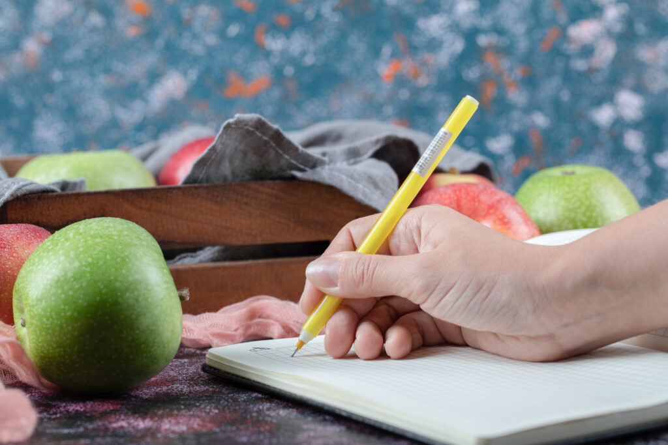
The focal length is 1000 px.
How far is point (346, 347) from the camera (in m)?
0.47
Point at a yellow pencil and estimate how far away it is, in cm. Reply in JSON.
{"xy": [394, 210], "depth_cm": 47.1}
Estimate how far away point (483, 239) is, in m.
0.43
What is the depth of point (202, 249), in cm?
61.9
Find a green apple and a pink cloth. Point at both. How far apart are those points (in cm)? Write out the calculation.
Green apple: at (98, 307), depth ≈ 42.8 cm
Pink cloth: at (242, 323), depth ≈ 55.0 cm
Gap in the image plane ≈ 5.4 cm
Depth gap = 55.0 − 42.8 = 12.2 cm
Straight-line distance = √(gap in the image plane² + depth gap²) = √(5.4² + 12.2²) = 13.3 cm
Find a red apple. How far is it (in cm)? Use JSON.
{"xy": [483, 207], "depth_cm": 63.1}
